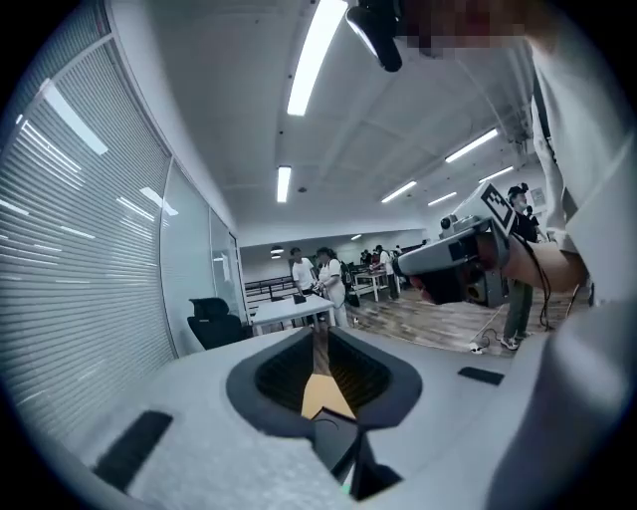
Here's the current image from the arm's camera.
1. need distance the point at [202, 313] to the point at [314, 123]
(a) 6.98 metres
(b) 3.26 metres
b
2. Can you tell me whether the point at [314, 141] or the point at [381, 281] is closer to the camera?
(a) the point at [381, 281]
(b) the point at [314, 141]
b
3. Judging by depth only, is the point at [371, 128] nearer to the viewer than the point at [341, 159]?
(a) No
(b) Yes
b
4. From the point at [381, 281], how far is the point at [341, 159]?
(a) 4.38 metres
(b) 7.23 metres
a
5. How much farther than the point at [314, 123] is the point at [331, 198] from the camera?
(a) 2.75 metres
(b) 1.27 metres
(c) 4.04 metres
(d) 1.87 metres
a
6. distance from camera to the point at [202, 313]?
(a) 0.66 metres
(b) 0.95 metres
b
